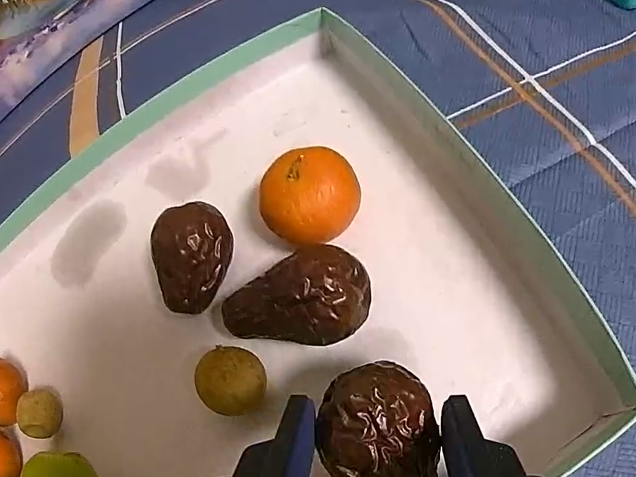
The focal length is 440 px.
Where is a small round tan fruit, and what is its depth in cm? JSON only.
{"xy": [227, 377], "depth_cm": 14.1}
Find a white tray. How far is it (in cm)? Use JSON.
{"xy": [475, 303], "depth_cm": 15.8}
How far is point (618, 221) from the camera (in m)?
0.16
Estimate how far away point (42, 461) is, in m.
0.12
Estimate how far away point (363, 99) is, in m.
0.20
